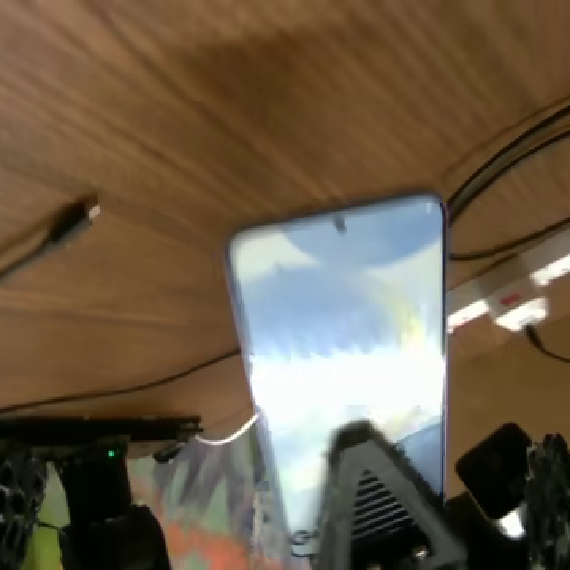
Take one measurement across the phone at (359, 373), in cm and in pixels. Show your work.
Physical size ~ 7.4 cm
Opposite edges: (252, 395), (445, 357)
Apparent size = sqrt((445 - 252)**2 + (395 - 357)**2) = 197 px
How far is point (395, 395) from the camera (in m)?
0.20
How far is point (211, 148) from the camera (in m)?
0.23
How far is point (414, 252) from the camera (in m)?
0.17
